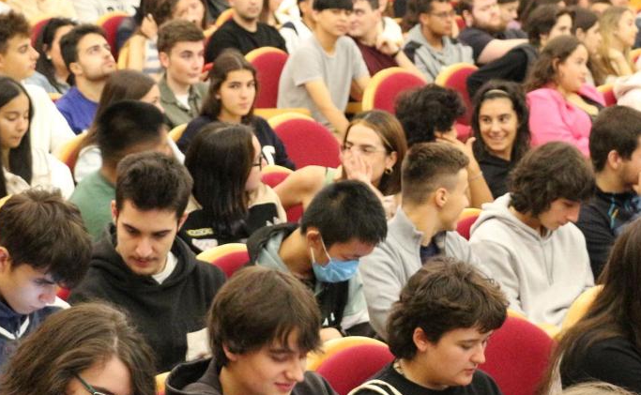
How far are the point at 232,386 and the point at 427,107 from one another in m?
2.63

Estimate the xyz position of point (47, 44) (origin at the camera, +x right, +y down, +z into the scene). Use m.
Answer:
(-1.36, -0.76, 7.18)

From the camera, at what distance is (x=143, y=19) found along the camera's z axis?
7757mm

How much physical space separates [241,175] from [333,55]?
279cm

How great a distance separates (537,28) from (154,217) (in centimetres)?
459

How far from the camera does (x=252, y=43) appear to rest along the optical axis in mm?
7814

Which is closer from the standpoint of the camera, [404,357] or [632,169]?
[404,357]

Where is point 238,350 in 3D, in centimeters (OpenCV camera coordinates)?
(-15, 28, 266)

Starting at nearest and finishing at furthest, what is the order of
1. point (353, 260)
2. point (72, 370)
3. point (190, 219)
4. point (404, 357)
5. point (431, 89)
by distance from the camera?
point (72, 370), point (404, 357), point (353, 260), point (190, 219), point (431, 89)

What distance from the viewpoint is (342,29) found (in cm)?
686

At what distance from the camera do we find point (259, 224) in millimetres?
4327

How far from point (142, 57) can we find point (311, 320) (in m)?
4.91

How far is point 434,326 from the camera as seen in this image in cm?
290

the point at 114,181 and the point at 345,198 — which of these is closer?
the point at 345,198

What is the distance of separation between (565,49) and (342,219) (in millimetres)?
2879

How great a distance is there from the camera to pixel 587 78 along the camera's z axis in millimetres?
6437

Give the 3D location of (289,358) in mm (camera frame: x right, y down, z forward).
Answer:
(-57, 297, 2652)

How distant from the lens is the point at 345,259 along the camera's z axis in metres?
3.55

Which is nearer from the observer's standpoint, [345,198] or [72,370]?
[72,370]

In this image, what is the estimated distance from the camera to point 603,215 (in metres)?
4.61

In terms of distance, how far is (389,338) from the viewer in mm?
2984

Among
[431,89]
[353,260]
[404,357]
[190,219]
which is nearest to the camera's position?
[404,357]

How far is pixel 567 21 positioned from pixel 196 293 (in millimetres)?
4507
